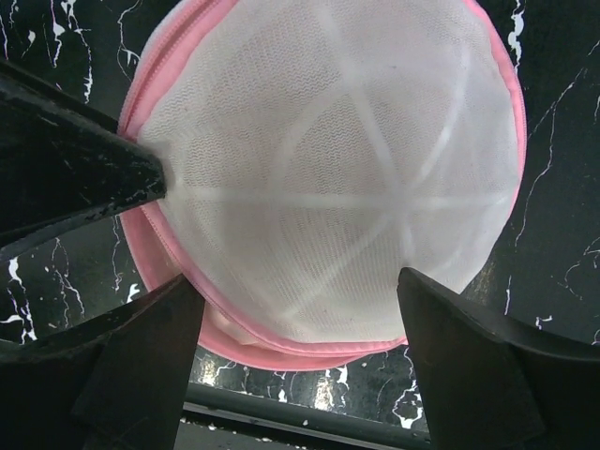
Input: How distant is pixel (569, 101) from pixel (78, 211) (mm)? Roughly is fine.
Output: 265 millimetres.
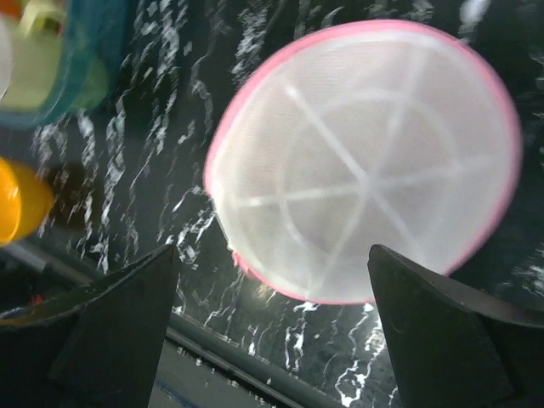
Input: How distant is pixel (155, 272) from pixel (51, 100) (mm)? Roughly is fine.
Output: 300 millimetres.
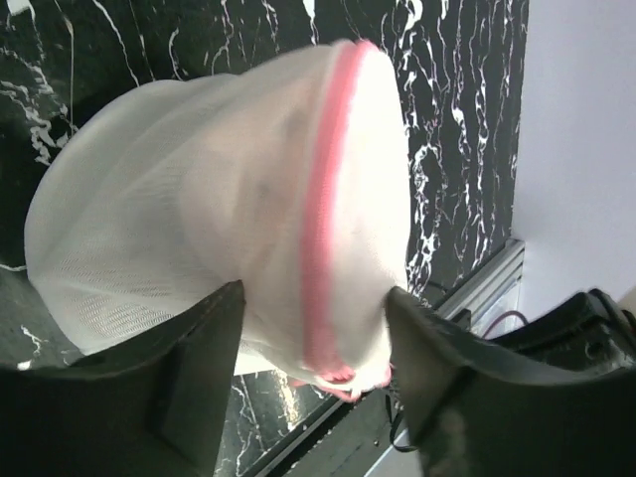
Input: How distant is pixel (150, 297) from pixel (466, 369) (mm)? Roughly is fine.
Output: 129 millimetres.
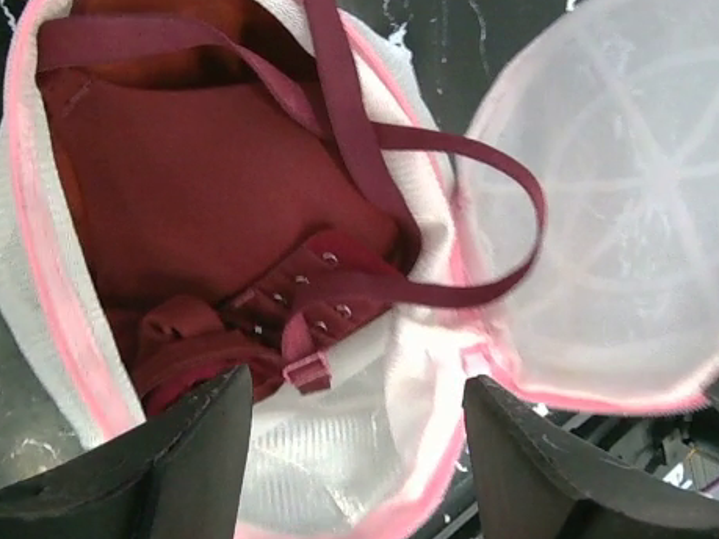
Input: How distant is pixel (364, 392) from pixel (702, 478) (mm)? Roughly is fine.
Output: 405 millimetres.
